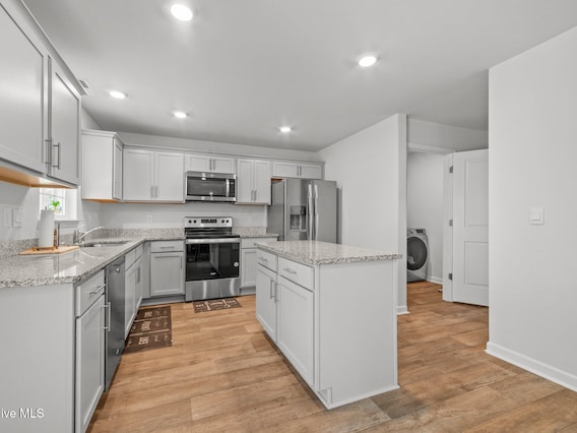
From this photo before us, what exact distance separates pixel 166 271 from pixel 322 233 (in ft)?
7.65

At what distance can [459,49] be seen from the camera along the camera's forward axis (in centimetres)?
216

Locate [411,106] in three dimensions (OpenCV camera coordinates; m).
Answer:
(1.40, -1.26, 3.20)

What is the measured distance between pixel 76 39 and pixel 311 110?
228cm

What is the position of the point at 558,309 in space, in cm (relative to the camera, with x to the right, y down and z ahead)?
(188, 65, 201)

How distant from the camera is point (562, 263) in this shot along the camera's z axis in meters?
2.00

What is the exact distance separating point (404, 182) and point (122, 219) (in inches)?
155

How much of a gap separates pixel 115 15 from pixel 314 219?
3.27 metres

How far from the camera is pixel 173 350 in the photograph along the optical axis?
2.37 meters

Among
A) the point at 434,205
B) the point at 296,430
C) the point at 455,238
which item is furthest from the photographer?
the point at 434,205

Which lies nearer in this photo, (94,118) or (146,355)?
(146,355)

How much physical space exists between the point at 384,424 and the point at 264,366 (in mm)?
927

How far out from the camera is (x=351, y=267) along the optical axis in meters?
1.76

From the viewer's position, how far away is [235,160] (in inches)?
170

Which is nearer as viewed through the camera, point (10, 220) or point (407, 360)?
point (10, 220)

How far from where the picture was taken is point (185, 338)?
8.52 ft

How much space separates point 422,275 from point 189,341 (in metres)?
4.32

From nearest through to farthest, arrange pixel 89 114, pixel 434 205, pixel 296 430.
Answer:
1. pixel 296 430
2. pixel 89 114
3. pixel 434 205

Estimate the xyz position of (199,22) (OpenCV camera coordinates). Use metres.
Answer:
(-0.59, -1.28, 1.79)

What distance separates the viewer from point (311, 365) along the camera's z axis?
5.63ft

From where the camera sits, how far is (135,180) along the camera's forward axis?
376 centimetres

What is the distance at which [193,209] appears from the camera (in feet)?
14.4

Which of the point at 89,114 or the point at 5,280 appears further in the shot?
the point at 89,114
